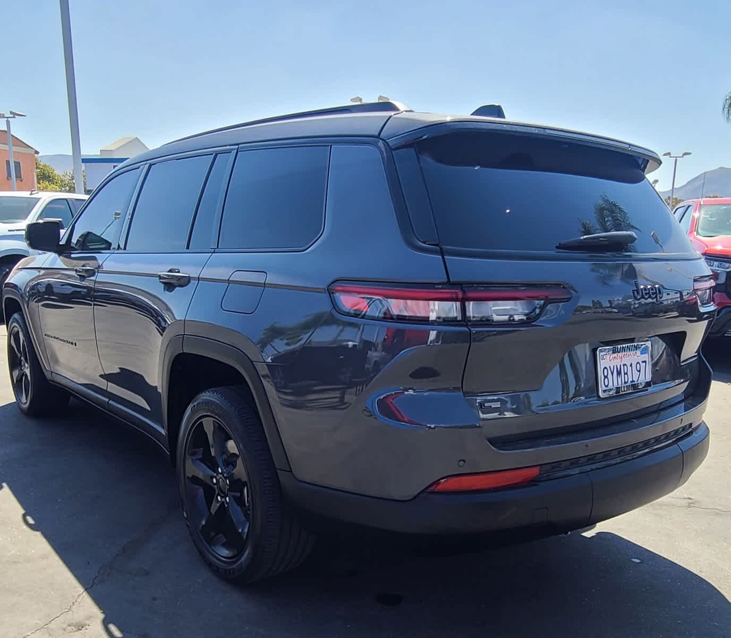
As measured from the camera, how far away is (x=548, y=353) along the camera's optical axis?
2.02m

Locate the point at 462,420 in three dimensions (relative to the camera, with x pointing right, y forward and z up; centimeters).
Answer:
(29, 190, -30)

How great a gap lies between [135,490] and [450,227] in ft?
8.43

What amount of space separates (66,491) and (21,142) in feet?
200

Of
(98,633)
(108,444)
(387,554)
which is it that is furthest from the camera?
(108,444)

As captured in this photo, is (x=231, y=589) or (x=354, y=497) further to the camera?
(x=231, y=589)

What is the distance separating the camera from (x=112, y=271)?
3.46 meters

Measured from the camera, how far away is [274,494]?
2.36m

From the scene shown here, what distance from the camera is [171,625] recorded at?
2422 millimetres

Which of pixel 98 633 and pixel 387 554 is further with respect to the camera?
pixel 387 554

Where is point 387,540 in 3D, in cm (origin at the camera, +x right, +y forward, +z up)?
(7, 205, -71)

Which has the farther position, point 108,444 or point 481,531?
point 108,444

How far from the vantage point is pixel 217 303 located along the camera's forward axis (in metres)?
2.57

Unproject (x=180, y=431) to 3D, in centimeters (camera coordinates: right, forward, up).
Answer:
(-82, 286, -50)

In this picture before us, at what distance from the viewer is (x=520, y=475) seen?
200 cm

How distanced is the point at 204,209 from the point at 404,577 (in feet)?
6.11

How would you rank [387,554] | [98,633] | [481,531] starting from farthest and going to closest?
1. [387,554]
2. [98,633]
3. [481,531]

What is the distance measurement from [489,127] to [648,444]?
1281 mm

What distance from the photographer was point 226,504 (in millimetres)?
2721

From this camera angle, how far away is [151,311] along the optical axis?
305 cm

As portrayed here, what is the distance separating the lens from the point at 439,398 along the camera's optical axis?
1909 millimetres

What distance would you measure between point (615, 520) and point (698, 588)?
0.63m

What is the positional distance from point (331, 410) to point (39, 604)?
1.54m
